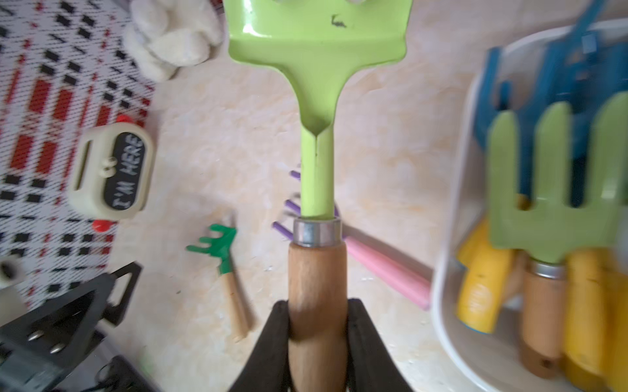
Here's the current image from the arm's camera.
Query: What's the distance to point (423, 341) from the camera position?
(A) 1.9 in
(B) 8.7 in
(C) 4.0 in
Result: B
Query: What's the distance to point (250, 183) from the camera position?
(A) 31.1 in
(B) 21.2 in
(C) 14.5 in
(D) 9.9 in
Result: C
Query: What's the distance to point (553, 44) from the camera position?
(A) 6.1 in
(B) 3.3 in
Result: A
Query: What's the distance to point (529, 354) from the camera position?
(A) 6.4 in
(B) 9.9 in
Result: A
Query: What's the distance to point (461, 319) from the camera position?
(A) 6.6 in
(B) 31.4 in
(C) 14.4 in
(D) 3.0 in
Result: A
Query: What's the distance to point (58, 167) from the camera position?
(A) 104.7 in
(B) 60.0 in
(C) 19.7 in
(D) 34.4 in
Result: C
